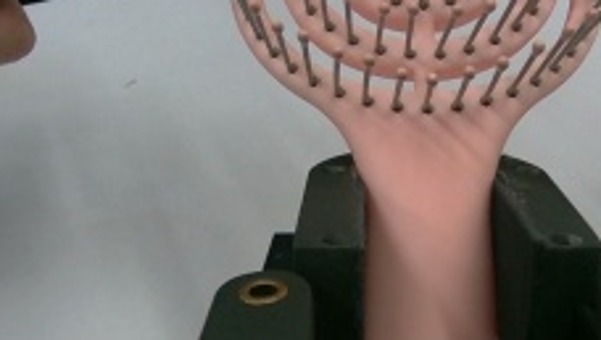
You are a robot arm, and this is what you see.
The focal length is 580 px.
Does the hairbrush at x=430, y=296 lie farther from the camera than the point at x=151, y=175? No.
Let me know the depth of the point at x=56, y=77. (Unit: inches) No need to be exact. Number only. 14
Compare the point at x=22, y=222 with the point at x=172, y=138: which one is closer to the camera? point at x=22, y=222
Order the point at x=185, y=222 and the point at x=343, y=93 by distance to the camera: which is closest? point at x=343, y=93
